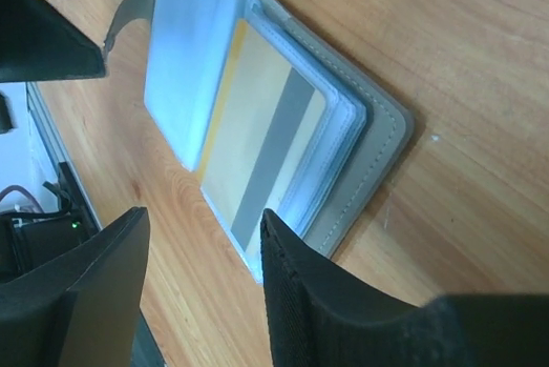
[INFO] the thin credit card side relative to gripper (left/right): right
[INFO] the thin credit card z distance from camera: 163 mm
